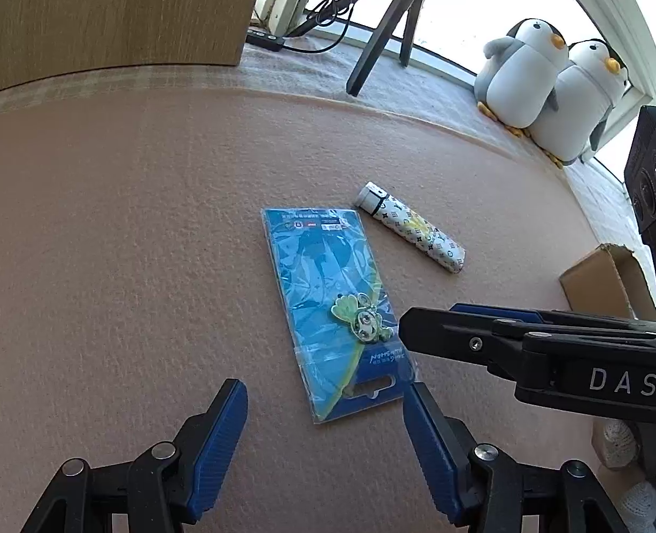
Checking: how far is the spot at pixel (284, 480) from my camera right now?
4.4 in.

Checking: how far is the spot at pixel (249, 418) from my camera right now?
4.8 in.

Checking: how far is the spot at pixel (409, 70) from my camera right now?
16.2 in.

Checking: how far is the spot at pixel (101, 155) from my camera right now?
6.2 in.

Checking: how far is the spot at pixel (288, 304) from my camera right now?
5.8 in.

